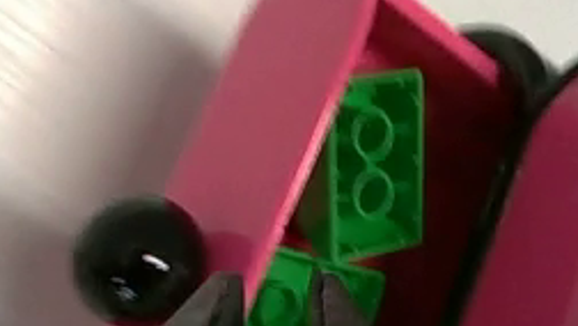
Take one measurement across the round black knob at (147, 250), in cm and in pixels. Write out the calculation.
Real span ≈ 3.0 cm
Endpoints: (91, 307), (187, 211)
Span in the image = √((187 − 91)² + (307 − 211)²) = 136 px
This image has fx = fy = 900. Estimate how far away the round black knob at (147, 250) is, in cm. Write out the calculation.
Depth = focal length × real span / span in the image = 900 × 3.0 / 136 = 19.9 cm
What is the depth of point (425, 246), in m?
0.25
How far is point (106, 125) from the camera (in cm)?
29.2
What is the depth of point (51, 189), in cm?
28.4
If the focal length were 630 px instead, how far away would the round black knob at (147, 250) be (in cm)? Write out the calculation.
Depth = focal length × real span / span in the image = 630 × 3.0 / 136 = 13.9 cm
